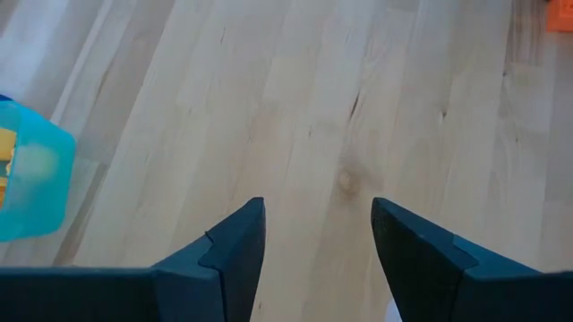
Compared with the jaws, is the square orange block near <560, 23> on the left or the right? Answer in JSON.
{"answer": "right"}
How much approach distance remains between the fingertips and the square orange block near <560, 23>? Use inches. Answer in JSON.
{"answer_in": 9.1}
